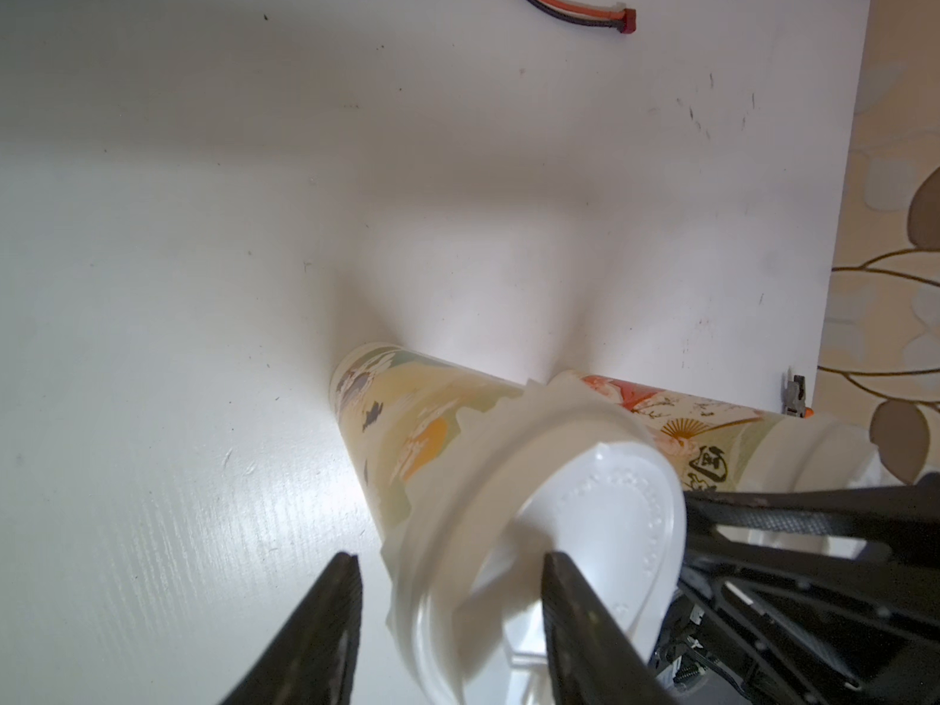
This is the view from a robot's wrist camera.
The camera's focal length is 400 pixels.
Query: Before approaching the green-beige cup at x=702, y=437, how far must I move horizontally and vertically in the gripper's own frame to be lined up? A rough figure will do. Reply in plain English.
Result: It's 13 cm right and 5 cm down.
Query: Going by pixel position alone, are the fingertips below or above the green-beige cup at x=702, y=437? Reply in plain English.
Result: The fingertips appear below the green-beige cup at x=702, y=437 in the image.
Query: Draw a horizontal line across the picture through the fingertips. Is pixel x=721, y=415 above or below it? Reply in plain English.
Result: In the picture, pixel x=721, y=415 is above the fingertips.
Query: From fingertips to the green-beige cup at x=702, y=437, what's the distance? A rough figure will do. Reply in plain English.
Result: It's 18 cm.
